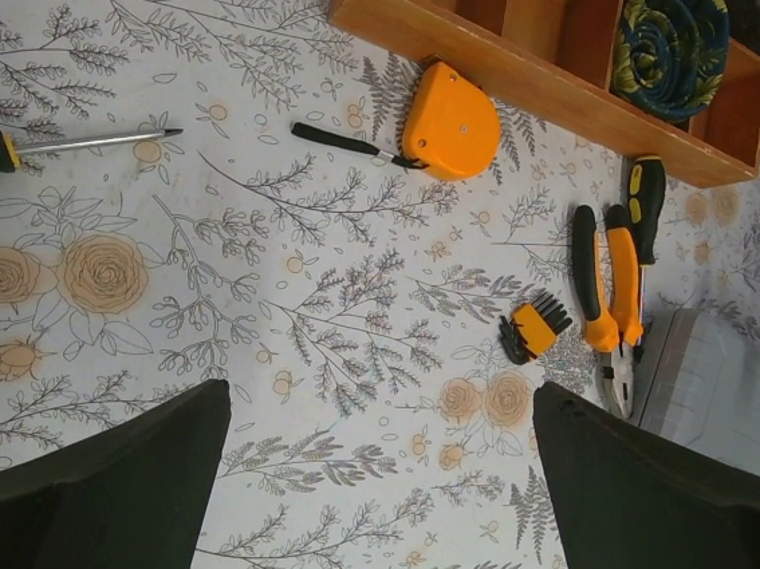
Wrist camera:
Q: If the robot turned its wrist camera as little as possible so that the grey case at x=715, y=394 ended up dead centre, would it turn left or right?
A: right
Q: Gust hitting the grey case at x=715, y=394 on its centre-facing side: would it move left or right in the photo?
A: right
